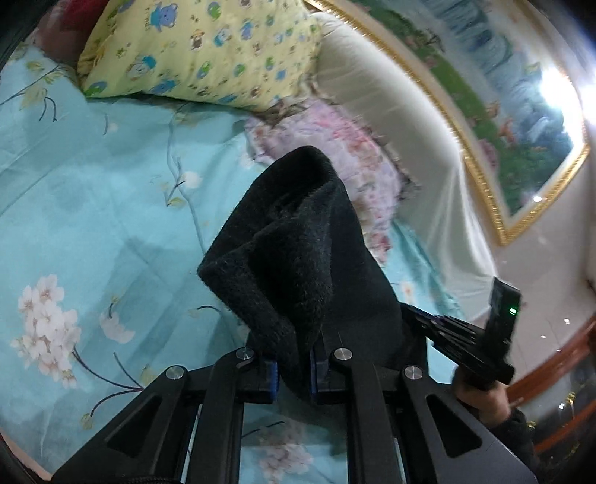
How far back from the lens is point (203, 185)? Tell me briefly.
Seen from the camera, point (203, 185) lies at a depth of 9.9 inches.

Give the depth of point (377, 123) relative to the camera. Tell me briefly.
The camera is separated from point (377, 123) by 20.1 inches.

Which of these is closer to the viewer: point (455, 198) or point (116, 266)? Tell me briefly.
Checking point (455, 198) against point (116, 266), the one with less depth is point (116, 266).

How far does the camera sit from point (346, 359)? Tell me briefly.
Looking through the camera, point (346, 359) is about 2.9 inches away.

